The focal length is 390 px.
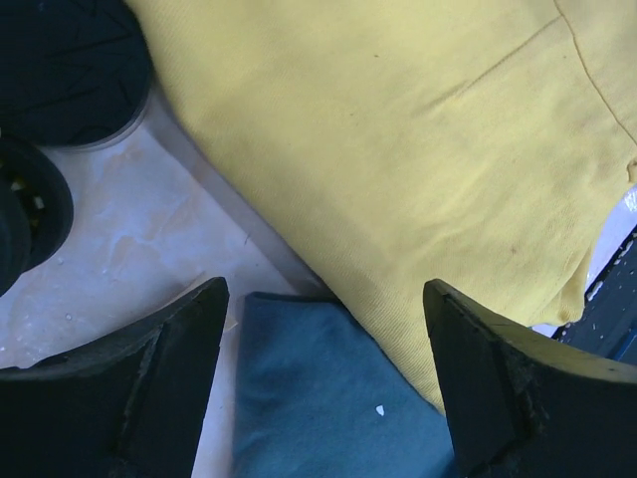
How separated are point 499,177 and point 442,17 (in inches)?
3.42

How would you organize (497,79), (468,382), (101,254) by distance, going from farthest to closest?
(497,79) > (101,254) > (468,382)

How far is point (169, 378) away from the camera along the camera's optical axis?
0.096m

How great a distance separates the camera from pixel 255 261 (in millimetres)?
196

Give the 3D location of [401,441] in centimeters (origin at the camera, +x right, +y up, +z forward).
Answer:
(4.1, -10.7, 20.4)

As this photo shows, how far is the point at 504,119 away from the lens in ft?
0.684

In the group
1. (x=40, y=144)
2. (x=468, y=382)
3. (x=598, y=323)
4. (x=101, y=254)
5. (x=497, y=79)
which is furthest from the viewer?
(x=598, y=323)

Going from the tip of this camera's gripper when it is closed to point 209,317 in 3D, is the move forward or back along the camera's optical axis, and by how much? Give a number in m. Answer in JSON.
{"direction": "back", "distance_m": 0.021}

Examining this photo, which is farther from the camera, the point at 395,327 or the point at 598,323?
the point at 598,323

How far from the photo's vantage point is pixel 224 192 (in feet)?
0.612

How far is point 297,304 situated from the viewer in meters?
0.186

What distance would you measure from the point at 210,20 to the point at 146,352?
128 millimetres

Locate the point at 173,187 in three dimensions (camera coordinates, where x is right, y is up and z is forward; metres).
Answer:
(-0.069, 0.024, 0.178)

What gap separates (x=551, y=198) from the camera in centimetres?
22.0

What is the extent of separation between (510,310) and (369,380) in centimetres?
8.3

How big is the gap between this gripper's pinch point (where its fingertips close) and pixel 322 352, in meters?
0.054

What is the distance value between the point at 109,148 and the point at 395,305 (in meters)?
0.145

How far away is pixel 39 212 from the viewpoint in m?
0.139

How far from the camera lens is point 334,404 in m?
0.191

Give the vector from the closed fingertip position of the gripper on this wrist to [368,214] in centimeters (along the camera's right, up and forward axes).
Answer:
(2.0, 3.1, 3.1)

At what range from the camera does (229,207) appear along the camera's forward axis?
0.188 meters

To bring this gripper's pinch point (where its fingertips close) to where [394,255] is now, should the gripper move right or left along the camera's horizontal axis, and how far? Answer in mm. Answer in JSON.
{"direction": "right", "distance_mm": 33}

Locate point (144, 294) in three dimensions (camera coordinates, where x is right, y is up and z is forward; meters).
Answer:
(-0.083, -0.025, 0.179)

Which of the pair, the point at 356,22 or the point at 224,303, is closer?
the point at 224,303

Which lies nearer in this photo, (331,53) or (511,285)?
(331,53)

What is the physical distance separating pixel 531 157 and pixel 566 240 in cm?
5.2

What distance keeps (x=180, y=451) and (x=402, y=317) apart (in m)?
0.112
